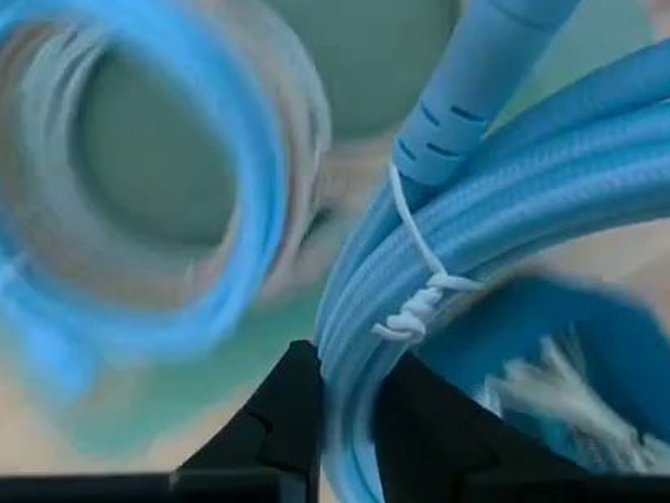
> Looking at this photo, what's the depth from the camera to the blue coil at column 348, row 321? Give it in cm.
8.8
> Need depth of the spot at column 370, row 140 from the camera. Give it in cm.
24.2
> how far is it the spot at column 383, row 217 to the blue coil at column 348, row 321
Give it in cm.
1.8
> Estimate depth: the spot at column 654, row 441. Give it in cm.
26.4
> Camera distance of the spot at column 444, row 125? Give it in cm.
7.5
